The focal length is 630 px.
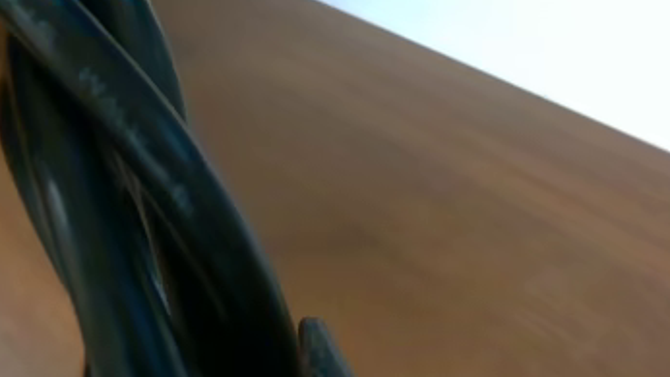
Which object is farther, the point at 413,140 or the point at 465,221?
the point at 413,140

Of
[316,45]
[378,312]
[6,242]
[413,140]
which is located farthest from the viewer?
[316,45]

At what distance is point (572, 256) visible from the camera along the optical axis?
0.554 meters

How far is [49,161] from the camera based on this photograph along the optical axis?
7.2cm

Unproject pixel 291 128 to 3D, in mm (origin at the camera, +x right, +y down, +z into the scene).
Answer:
(-46, -63, 651)

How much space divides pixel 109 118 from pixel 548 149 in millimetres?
609

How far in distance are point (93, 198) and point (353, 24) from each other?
2.403 feet

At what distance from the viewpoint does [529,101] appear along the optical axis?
678 millimetres

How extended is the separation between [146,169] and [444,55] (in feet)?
2.273

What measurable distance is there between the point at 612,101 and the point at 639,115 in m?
0.026

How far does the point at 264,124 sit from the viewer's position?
0.656 meters

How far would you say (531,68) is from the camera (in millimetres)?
670

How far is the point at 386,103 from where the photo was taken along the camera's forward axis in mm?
676

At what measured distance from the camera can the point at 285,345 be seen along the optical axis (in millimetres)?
76

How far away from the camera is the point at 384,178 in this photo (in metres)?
0.608

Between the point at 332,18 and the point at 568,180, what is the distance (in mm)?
345

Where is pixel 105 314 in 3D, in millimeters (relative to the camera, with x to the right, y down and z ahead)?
(-26, 14, 70)

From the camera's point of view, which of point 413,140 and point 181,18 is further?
point 181,18

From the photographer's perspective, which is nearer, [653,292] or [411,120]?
[653,292]

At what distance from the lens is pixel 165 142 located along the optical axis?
0.071m

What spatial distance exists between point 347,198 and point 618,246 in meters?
0.230

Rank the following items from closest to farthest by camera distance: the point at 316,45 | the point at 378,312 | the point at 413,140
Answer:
the point at 378,312
the point at 413,140
the point at 316,45

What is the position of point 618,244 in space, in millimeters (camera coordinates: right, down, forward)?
(235, 45, 562)
